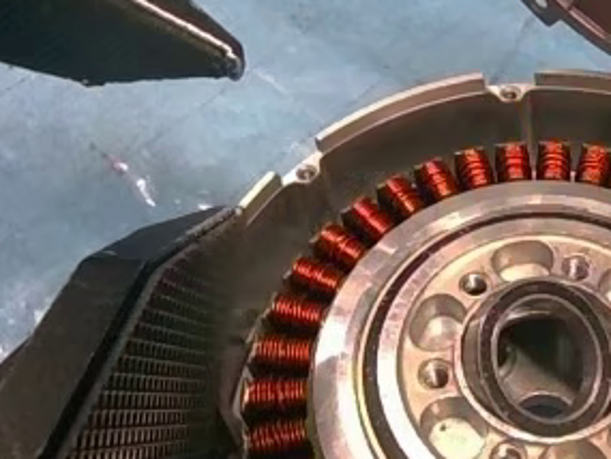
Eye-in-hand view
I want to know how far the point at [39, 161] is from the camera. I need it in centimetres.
~18.5 centimetres

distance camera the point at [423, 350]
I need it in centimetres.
~11.3 centimetres

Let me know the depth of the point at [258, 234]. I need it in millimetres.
~126 millimetres

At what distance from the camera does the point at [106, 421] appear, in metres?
~0.071 metres

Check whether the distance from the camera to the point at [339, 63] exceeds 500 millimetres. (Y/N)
N

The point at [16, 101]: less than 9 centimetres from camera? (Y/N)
N

